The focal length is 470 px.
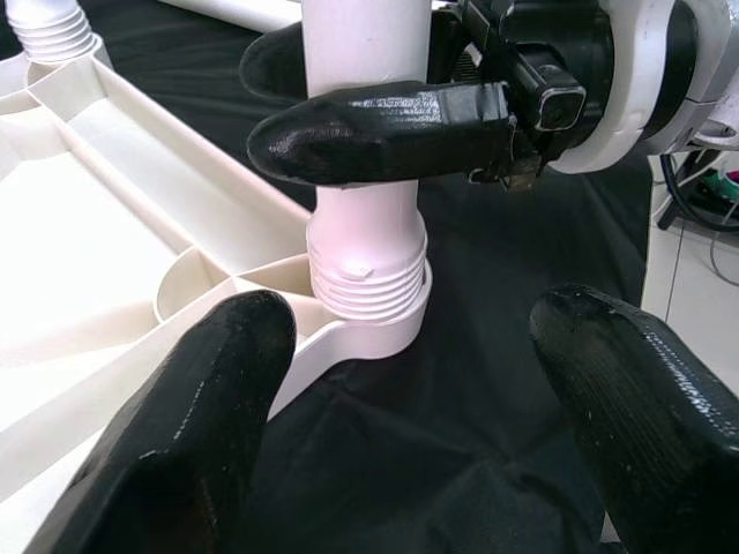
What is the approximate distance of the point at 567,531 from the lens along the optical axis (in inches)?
7.28

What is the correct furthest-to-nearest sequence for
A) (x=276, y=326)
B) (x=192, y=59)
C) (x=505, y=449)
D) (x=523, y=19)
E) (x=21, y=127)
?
1. (x=192, y=59)
2. (x=21, y=127)
3. (x=505, y=449)
4. (x=523, y=19)
5. (x=276, y=326)

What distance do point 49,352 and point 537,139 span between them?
0.217 m

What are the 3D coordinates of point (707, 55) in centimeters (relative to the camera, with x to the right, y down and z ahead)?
(9.0, -5.9, 12.6)

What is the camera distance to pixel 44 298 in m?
0.228

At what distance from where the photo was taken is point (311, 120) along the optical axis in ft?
0.354

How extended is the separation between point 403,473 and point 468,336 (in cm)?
7.4

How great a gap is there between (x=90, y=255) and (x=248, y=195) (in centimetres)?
8.6

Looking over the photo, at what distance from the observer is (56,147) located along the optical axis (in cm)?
28.7

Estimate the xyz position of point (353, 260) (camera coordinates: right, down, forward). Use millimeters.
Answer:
(-7, -6, 181)

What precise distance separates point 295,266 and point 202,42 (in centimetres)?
30.5

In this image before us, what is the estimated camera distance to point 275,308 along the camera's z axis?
91 mm

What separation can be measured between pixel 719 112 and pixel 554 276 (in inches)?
5.18

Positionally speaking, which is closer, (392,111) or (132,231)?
(392,111)

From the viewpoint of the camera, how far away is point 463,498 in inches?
7.61

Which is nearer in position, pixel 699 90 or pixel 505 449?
pixel 699 90

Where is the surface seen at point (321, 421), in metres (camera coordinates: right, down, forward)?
(-0.023, 0.067, 0.215)

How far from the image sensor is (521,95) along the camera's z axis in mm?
116

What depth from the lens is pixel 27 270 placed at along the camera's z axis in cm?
23.8

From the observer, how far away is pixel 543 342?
96 millimetres

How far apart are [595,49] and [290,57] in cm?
9.4

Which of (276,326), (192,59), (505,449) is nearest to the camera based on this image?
(276,326)

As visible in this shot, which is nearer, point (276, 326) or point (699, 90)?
point (276, 326)
